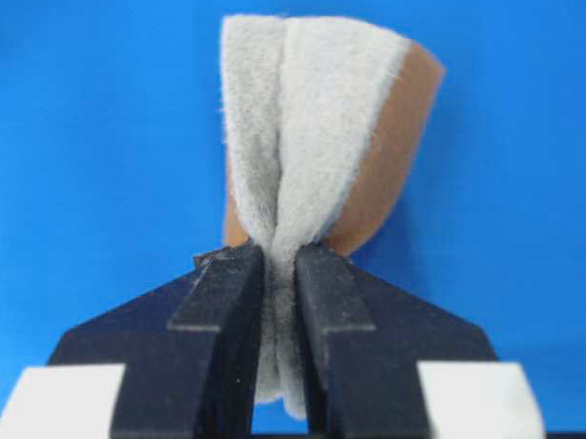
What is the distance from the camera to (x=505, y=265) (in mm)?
187

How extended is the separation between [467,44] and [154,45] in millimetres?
102

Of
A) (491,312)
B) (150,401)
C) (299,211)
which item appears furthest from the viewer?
(491,312)

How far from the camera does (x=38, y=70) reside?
0.682 feet

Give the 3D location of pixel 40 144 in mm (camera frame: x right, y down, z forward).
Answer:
(-85, -25, 205)

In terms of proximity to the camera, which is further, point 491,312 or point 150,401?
point 491,312

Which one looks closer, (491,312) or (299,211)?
(299,211)

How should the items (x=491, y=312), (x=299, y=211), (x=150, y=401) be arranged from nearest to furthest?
1. (x=150, y=401)
2. (x=299, y=211)
3. (x=491, y=312)

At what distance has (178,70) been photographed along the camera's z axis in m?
0.21

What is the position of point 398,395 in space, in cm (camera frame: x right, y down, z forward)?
(1.2, 2.0, 7.1)

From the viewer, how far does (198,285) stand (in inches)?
4.22

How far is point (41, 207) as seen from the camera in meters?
0.20

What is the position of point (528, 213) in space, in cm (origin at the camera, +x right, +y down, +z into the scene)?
(7.2, -0.2, 18.9)

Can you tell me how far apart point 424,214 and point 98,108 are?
113 millimetres

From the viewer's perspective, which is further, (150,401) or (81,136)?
(81,136)

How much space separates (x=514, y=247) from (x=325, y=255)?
0.09 m

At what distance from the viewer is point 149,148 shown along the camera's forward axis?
0.667 ft

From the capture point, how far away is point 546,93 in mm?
193

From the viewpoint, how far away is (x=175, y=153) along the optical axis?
20.2 centimetres

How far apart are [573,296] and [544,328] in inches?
0.52

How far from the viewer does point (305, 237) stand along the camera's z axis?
14.8 centimetres

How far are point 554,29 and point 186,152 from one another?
123 millimetres

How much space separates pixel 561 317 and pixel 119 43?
167 millimetres
